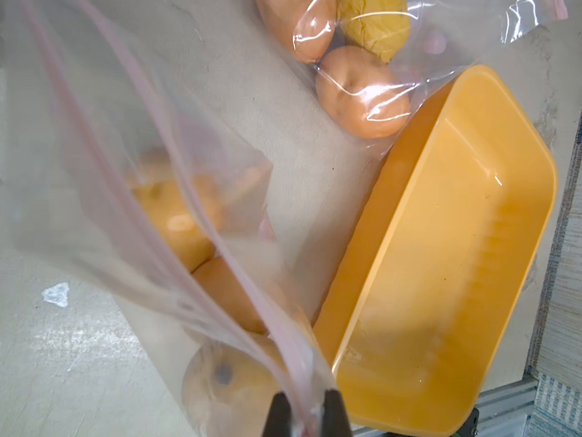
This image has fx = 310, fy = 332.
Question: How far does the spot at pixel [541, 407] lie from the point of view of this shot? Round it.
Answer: about 58 cm

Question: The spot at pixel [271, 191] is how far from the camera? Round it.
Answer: about 30 cm

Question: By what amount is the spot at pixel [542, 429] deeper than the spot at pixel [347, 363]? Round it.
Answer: about 21 cm

